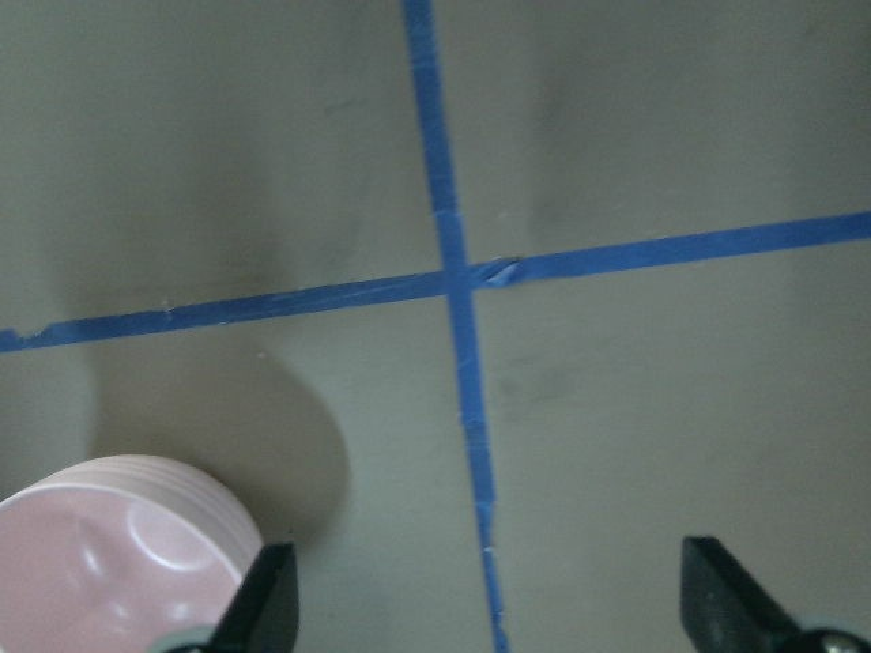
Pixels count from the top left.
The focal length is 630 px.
sideways alignment to the small deep pink bowl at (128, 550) (cm; use signs: + is right): -15.9
depth of the small deep pink bowl (cm): 29.7
